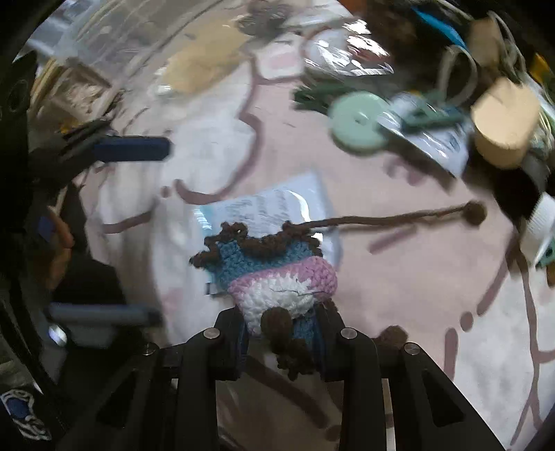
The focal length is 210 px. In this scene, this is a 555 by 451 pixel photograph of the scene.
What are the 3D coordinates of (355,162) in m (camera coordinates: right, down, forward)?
(0.055, -0.055, 0.142)

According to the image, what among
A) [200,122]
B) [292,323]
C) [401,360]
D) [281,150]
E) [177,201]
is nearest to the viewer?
[401,360]

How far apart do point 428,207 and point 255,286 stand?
12.2 cm

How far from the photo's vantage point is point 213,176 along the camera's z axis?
0.182m

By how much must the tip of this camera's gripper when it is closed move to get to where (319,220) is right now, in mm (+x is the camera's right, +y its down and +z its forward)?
(25, -49, 9)

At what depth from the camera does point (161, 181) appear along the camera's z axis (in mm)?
202

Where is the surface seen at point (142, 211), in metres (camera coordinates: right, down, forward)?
(-0.151, -0.030, 0.201)

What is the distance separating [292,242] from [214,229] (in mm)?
76

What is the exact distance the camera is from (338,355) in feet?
0.215

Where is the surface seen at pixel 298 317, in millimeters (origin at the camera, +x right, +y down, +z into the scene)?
(8, 34, 88)

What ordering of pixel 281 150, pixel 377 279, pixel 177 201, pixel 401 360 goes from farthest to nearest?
pixel 177 201
pixel 281 150
pixel 377 279
pixel 401 360

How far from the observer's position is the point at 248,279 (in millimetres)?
90

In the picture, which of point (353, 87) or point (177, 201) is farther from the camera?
point (177, 201)

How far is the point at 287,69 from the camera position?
18.7 centimetres

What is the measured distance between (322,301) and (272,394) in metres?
0.088

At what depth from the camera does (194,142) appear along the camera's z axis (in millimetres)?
201

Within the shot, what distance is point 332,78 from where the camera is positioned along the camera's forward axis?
14.1 centimetres

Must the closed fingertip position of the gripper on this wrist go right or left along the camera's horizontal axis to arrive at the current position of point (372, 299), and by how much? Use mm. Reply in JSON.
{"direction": "right", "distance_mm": 56}

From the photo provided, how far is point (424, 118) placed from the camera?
0.104 m

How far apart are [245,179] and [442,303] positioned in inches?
6.80

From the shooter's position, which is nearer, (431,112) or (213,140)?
(431,112)

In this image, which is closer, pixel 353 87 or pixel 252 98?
pixel 353 87

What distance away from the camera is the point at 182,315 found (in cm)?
15.7

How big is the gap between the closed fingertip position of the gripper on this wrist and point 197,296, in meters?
0.071

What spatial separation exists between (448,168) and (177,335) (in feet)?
0.813

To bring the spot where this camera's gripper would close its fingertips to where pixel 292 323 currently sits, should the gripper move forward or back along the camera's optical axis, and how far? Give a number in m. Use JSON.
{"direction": "back", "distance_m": 0.041}

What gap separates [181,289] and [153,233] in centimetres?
7.0
